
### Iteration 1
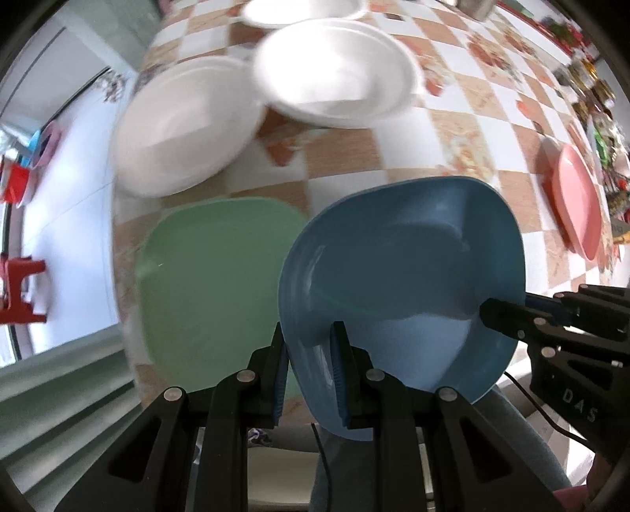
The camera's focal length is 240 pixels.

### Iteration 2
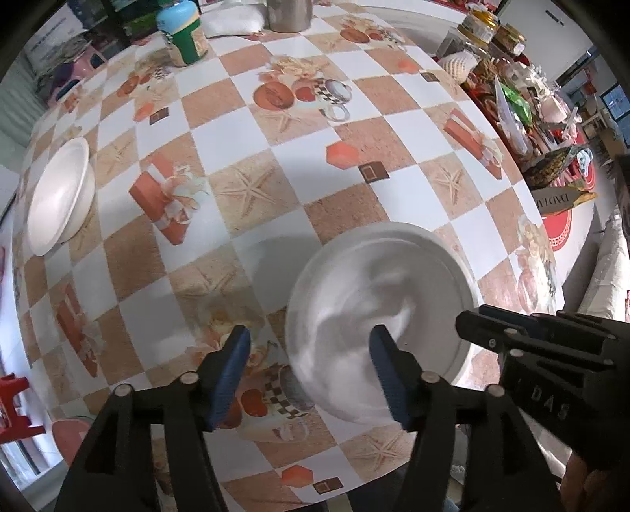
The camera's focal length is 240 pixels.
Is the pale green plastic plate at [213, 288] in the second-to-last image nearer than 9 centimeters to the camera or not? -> no
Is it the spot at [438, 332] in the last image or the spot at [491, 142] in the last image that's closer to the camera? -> spot at [438, 332] in the last image
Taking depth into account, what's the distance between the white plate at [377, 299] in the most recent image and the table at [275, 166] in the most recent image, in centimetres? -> 15.1
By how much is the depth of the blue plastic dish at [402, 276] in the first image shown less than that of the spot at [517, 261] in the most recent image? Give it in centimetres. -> 9.4
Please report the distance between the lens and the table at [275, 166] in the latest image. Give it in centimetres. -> 21.4
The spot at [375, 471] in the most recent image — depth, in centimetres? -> 18.0
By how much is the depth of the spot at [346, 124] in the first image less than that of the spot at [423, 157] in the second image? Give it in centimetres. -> 4.4
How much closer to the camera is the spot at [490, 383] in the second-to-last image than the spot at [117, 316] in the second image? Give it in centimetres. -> 6.0
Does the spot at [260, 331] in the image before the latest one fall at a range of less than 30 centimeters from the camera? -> yes
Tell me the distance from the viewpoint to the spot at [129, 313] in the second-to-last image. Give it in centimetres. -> 21.4
